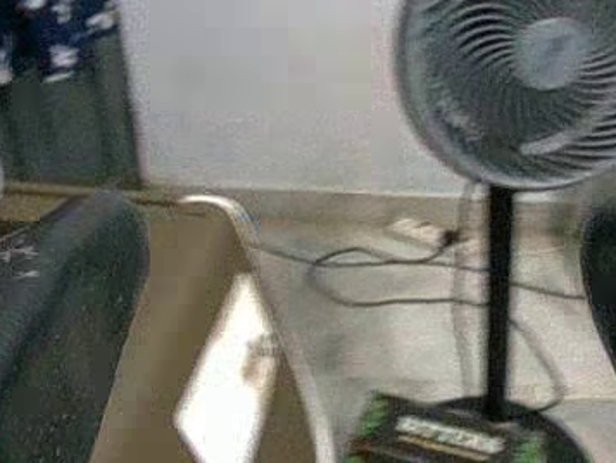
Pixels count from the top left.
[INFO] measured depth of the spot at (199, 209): 353 mm
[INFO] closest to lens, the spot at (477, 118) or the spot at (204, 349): the spot at (204, 349)
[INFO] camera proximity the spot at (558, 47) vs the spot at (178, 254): the spot at (178, 254)
